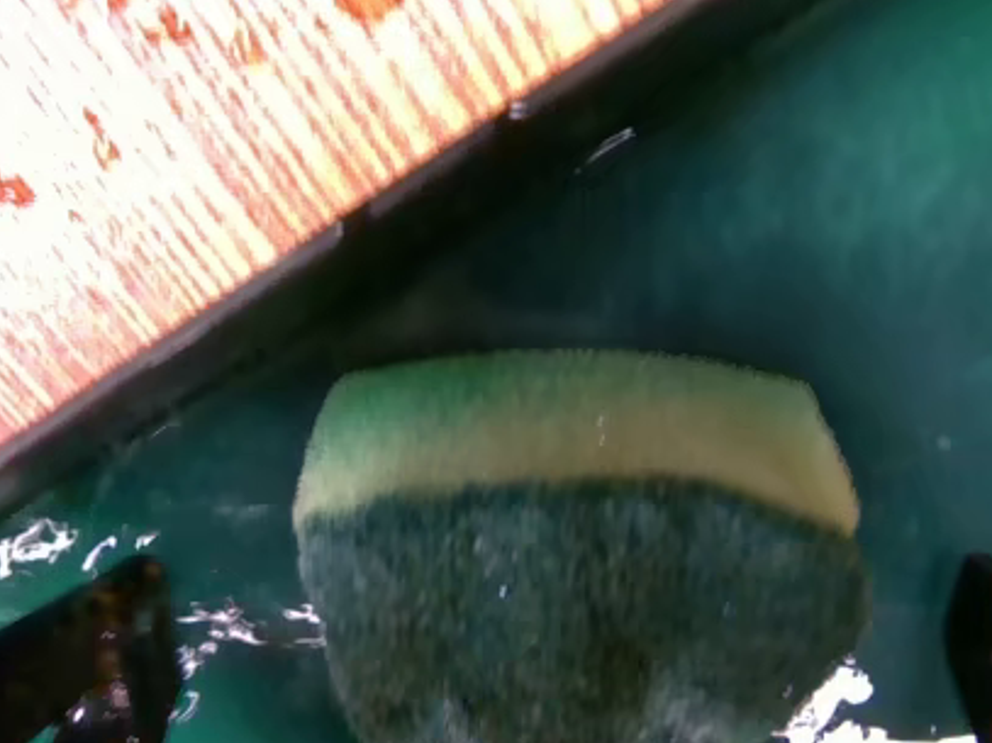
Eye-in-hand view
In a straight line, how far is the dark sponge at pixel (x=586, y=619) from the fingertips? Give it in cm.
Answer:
The gap is 2.3 centimeters.
